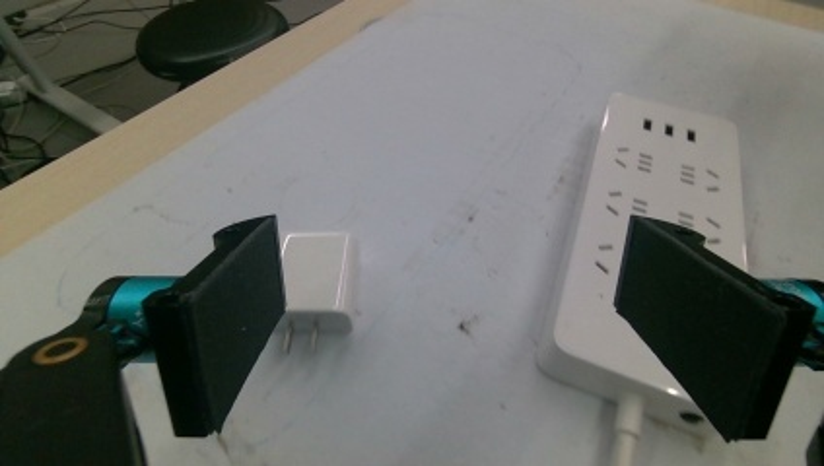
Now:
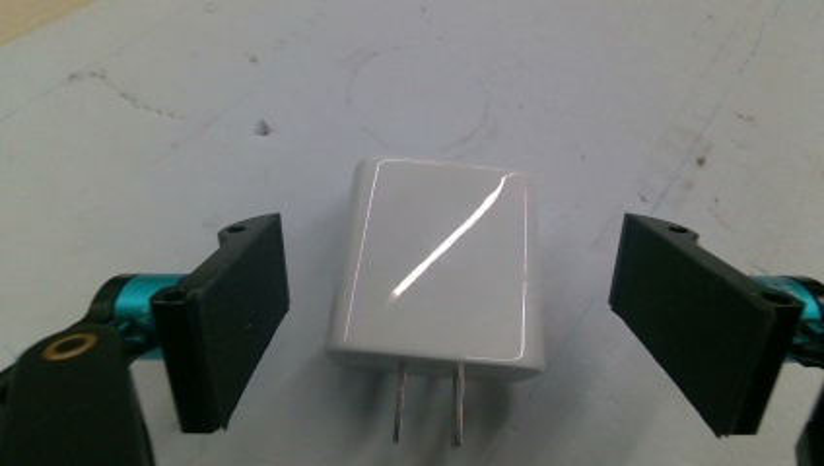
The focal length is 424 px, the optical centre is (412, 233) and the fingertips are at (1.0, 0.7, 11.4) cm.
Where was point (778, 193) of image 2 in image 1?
[512, 231]
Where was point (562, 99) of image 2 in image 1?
[397, 194]
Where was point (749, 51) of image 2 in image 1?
[510, 154]
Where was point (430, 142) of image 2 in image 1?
[322, 224]
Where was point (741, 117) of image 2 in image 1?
[499, 192]
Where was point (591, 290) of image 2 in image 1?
[398, 289]
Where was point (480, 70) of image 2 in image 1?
[353, 183]
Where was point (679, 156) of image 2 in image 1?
[459, 217]
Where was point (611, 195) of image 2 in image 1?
[416, 240]
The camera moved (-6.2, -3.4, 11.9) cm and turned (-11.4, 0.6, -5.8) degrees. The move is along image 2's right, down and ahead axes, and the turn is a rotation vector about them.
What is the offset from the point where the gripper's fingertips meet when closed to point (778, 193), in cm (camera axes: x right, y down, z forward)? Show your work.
Same point in image 1: (512, 231)
Lens distortion: small
Without the rotation = (512, 231) rotated by (11.4, -0.6, 5.8) degrees = (513, 156)
Parallax in x = 513 − 778 = -265 px
Pixels from centre = 513 − 412 = 101 px
Depth = (focal length × move right − pixels from centre × move ahead) / parallax = (424 × (-6.2) − 101 × 11.9) / (-265) = (-2628.8 − 1201.9) / (-265) = -3830.7 / (-265) = 14.5 cm
Right of the camera ≈ 12.7 cm
Down from the camera ≈ -1.4 cm
From the fingertips = (right, down, depth) − fingertips = (12.7, -1.4, 14.5) − (1.0, 0.7, 11.4) = (11.7, -2.1, 3.1) cm
Between the fingers? no
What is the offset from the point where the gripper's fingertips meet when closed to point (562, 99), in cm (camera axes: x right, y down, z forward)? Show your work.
Same point in image 1: (397, 194)
Lens distortion: small
Without the rotation = (397, 194) rotated by (11.4, -0.6, 5.8) degrees = (400, 105)
Parallax in x = 400 − 562 = -162 px
Pixels from centre = 400 − 412 = -12 px
Depth = (focal length × move right − pixels from centre × move ahead) / parallax = (424 × (-6.2) − (-12) × 11.9) / (-162) = (-2628.8 − (-142.8)) / (-162) = -2486 / (-162) = 15.3 cm
Right of the camera = (x − centre x) × depth / focal length = (562 − 412) × 15.3 / 424 = 5.4 cm
Down from the camera = (y − centre y) × depth / focal length = (99 − 233) × 15.3 / 424 = -4.8 cm
From the fingertips = (right, down, depth) − fingertips = (5.4, -4.8, 15.3) − (1.0, 0.7, 11.4) = (4.4, -5.5, 3.9) cm
Between the fingers? no
